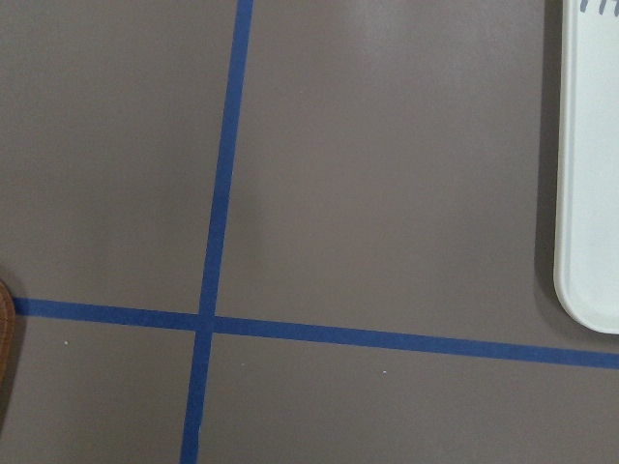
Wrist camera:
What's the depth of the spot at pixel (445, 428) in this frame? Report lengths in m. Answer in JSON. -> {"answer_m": 0.279}
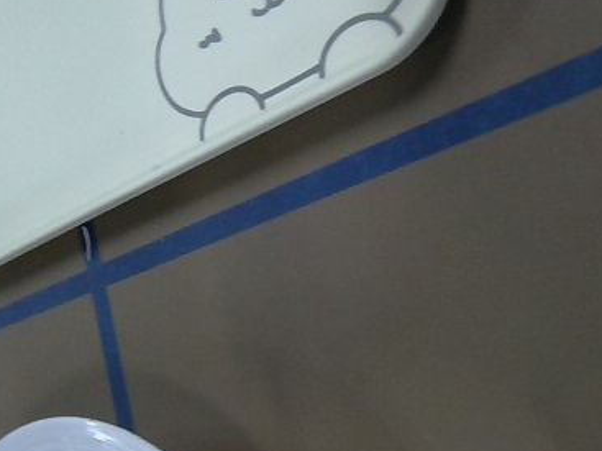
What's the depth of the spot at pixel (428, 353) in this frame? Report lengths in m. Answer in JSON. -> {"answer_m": 0.228}
